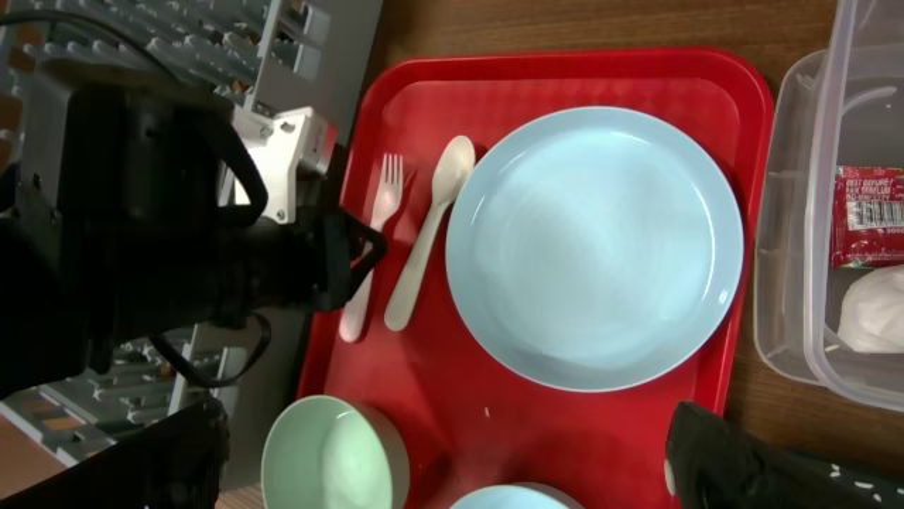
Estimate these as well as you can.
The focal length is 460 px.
- For a robot that picked up the red tray located at (495, 430), which way would it carry it to reach the white tissue, left or right in the frame?
- right
- Answer down or up: on screen, which way is the white tissue from the red tray located at (495, 430)?
- up
- Using the wrist camera's axes, express the position of the red tray located at (495, 430) relative to the plate located at (595, 241) as left/right, up/down and forward/back distances.
- left by 2.5 inches, down by 5.2 inches, forward by 0.7 inches
- Which is it for the red tray located at (495, 430) to reach the white tissue: farther from the camera, or closer to it?
- closer
- Is the plate located at (595, 241) narrow enough for a parallel gripper with a 9.8 inches stroke? Reply YES or NO.
- YES
